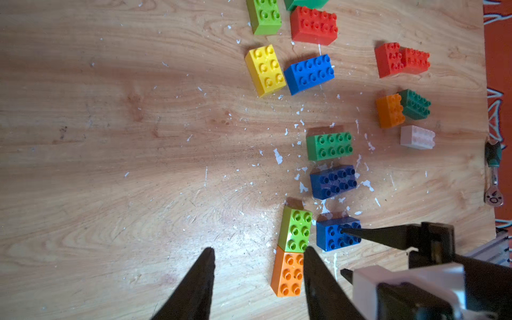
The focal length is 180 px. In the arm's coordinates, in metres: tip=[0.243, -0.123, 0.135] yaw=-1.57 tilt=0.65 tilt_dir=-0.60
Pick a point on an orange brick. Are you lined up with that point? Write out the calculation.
Orange brick: pixel (288, 264)
Going straight down, the gripper lands at: (217, 207)
Error right in the picture: about 0.082 m
Error up in the picture: about -0.067 m
Picture right, in the arm's axes = (cos(yaw), sin(yaw)) = (cos(-1.57), sin(-1.57)) = (0.001, -1.000)
Picture up, in the arm's axes = (-sin(yaw), cos(yaw)) = (1.000, 0.001)
Move = error right * picture right + error up * picture up = 0.082 * (0.001, -1.000) + (-0.067) * (1.000, 0.001) = (-0.067, -0.082) m
New position = tip + move = (0.243, -0.123) + (-0.067, -0.082) = (0.176, -0.205) m
Distance to move = sqrt((-0.067)^2 + (-0.082)^2) = 0.106 m
Lined up (within 0.02 m)? 0.106 >= 0.02, so no
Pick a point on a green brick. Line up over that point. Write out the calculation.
Green brick: pixel (296, 223)
Going straight down, the gripper lands at: (217, 207)
Error right in the picture: about 0.093 m
Error up in the picture: about -0.023 m
Picture right, in the arm's axes = (cos(yaw), sin(yaw)) = (cos(-1.57), sin(-1.57)) = (0.001, -1.000)
Picture up, in the arm's axes = (-sin(yaw), cos(yaw)) = (1.000, 0.001)
Move = error right * picture right + error up * picture up = 0.093 * (0.001, -1.000) + (-0.023) * (1.000, 0.001) = (-0.023, -0.093) m
New position = tip + move = (0.243, -0.123) + (-0.023, -0.093) = (0.220, -0.216) m
Distance to move = sqrt((-0.023)^2 + (-0.093)^2) = 0.096 m
Lined up to begin with (within 0.02 m)? 0.096 >= 0.02, so no
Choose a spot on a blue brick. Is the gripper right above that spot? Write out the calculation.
Blue brick: pixel (308, 74)
Going straight down, the gripper lands at: (217, 207)
Error right in the picture: about 0.111 m
Error up in the picture: about 0.156 m
Picture right, in the arm's axes = (cos(yaw), sin(yaw)) = (cos(-1.57), sin(-1.57)) = (0.001, -1.000)
Picture up, in the arm's axes = (-sin(yaw), cos(yaw)) = (1.000, 0.001)
Move = error right * picture right + error up * picture up = 0.111 * (0.001, -1.000) + 0.156 * (1.000, 0.001) = (0.156, -0.111) m
New position = tip + move = (0.243, -0.123) + (0.156, -0.111) = (0.399, -0.234) m
Distance to move = sqrt(0.156^2 + (-0.111)^2) = 0.191 m
Lined up (within 0.02 m)? 0.191 >= 0.02, so no
